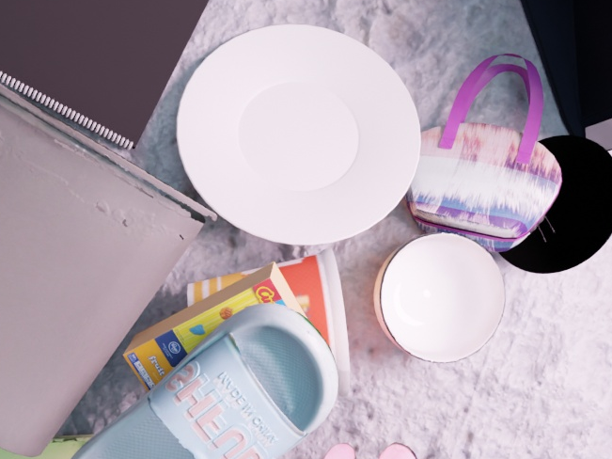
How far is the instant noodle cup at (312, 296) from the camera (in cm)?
72.4
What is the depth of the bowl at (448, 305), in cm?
76.6
